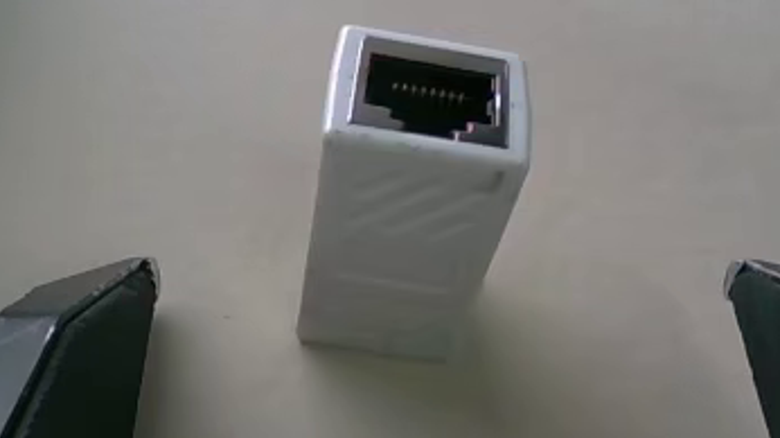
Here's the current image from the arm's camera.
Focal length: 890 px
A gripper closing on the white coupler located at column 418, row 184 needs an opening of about 1.9 cm.
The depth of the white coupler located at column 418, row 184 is 8.7 cm.
